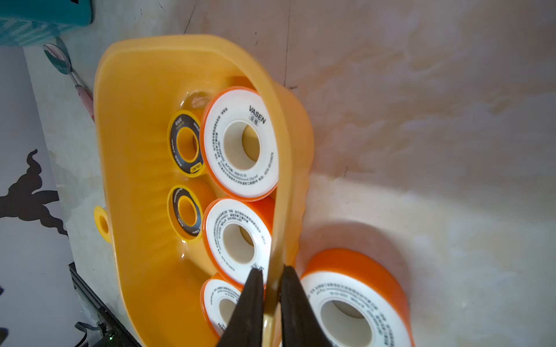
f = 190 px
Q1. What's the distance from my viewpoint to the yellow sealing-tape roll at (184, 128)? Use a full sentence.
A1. Seen from the camera, the yellow sealing-tape roll at (184, 128) lies at a depth of 6.8 inches.

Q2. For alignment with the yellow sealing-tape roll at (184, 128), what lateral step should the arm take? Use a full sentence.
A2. Taken left-right from the claw, the yellow sealing-tape roll at (184, 128) is located 3.1 inches left.

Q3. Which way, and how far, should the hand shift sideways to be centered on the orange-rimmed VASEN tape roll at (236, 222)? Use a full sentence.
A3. Centering the tool tip on the orange-rimmed VASEN tape roll at (236, 222) calls for a sideways translation of 1.1 inches left.

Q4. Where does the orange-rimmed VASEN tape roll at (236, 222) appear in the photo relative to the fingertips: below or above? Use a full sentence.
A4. In the photo, the orange-rimmed VASEN tape roll at (236, 222) is above the fingertips.

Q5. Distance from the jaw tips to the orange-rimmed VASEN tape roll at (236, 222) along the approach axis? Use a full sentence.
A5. Measured along the approach axis, the fingertips are short of the orange-rimmed VASEN tape roll at (236, 222) by 2.2 inches.

